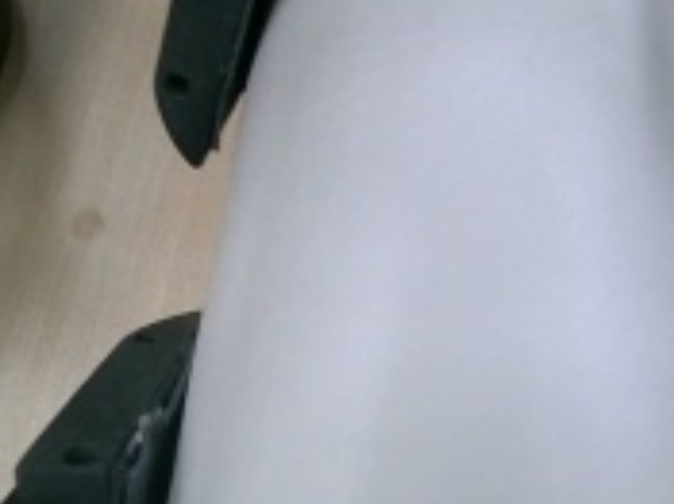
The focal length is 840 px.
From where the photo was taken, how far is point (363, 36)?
0.074 m

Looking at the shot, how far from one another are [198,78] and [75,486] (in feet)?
0.178

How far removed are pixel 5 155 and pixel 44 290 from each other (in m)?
0.030

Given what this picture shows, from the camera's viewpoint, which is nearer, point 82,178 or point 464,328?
point 464,328

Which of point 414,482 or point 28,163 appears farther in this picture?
point 28,163

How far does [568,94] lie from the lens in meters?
0.066

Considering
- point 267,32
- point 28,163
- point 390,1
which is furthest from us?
point 28,163

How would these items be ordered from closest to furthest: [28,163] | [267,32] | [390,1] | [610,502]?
1. [610,502]
2. [390,1]
3. [267,32]
4. [28,163]

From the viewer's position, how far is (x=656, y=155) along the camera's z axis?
0.066 m

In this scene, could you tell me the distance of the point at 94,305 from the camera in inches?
6.35

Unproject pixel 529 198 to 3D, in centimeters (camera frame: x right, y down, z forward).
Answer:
(1.4, -0.4, 6.2)

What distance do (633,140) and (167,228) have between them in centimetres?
11.9

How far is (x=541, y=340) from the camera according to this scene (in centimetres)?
5.6

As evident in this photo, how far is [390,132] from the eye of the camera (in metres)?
0.067

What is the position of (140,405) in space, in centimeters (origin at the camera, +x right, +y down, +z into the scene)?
(-1.7, 1.4, 7.4)

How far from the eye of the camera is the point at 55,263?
16.4cm

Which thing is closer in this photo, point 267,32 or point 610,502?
point 610,502

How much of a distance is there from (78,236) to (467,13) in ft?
0.379

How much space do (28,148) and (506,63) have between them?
13.0cm

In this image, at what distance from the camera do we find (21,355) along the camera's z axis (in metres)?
0.156

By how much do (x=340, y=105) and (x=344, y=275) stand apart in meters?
0.017

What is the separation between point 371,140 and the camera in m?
0.068

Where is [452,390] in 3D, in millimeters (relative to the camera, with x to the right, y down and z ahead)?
(8, 9, 55)
